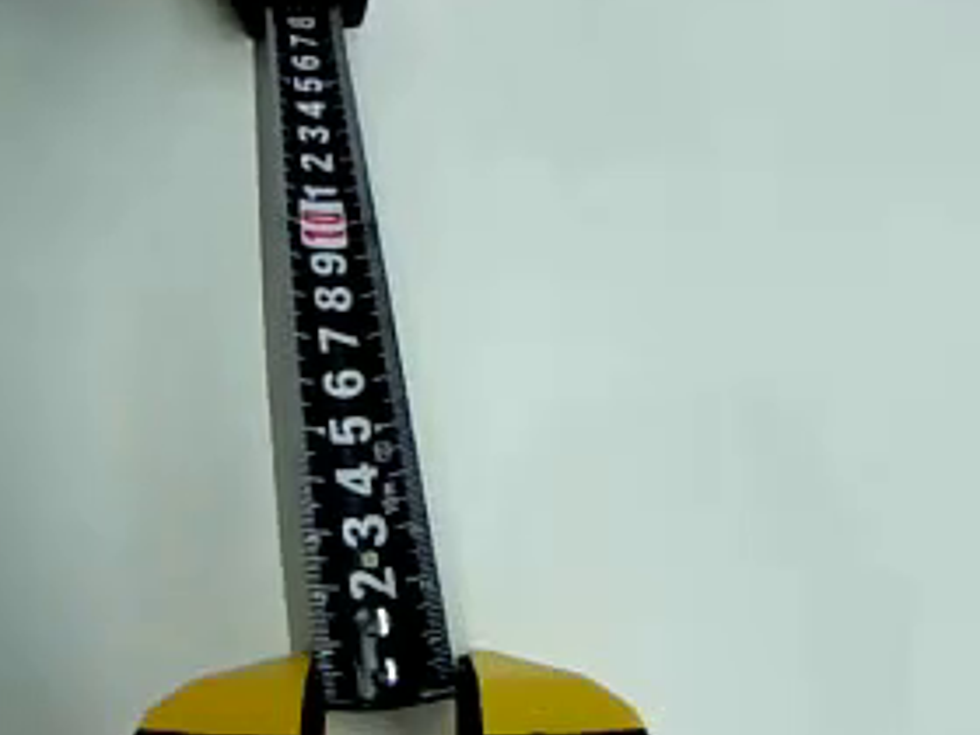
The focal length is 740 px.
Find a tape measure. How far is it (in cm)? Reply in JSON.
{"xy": [379, 645], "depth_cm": 11.6}
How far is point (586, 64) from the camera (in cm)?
21.5
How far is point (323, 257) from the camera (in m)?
0.162
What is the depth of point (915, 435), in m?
0.153
